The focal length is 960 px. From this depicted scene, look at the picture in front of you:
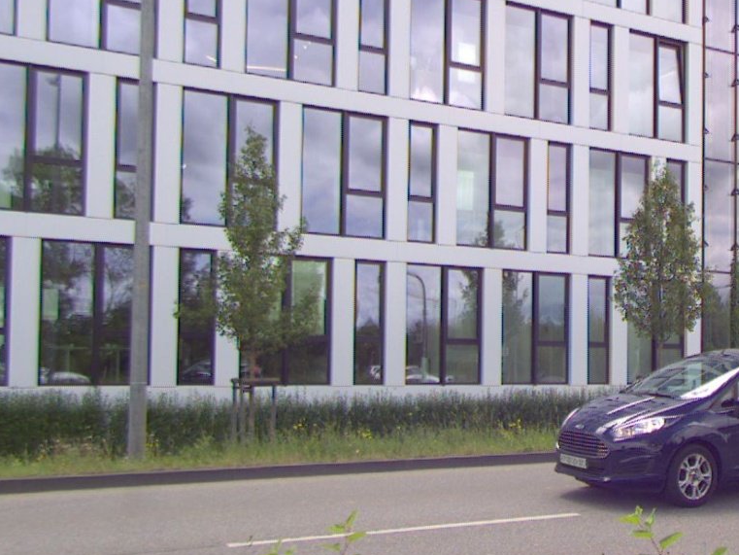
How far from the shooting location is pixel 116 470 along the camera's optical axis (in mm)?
10576

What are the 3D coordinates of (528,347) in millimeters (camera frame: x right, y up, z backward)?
(4332, -1828, -25847)

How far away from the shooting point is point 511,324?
3078 cm

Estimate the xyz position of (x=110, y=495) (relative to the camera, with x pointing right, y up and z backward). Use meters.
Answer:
(-2.36, -1.97, -9.61)

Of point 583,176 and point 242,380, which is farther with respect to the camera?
point 583,176

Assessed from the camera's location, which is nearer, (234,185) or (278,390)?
(234,185)

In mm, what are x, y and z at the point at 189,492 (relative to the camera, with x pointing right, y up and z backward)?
(-1665, -1974, -9617)

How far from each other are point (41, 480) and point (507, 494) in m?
4.69

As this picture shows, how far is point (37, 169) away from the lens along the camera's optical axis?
2233 centimetres

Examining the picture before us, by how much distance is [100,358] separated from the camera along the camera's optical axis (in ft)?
73.8

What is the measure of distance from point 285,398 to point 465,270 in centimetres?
1023

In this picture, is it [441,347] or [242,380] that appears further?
[441,347]

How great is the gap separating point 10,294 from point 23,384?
178cm

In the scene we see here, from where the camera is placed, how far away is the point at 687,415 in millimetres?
8933

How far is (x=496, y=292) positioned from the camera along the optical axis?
25457 mm

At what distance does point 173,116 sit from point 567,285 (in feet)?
35.5

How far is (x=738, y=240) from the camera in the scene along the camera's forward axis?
2966 cm

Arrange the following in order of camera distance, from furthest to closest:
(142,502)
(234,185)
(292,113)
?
(292,113) > (234,185) > (142,502)

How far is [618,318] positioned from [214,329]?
36.4 ft

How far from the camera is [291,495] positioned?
934 cm

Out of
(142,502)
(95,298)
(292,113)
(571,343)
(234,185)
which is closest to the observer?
(142,502)

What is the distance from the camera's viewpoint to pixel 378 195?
24.9 metres

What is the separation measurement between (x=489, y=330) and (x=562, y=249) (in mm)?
3163
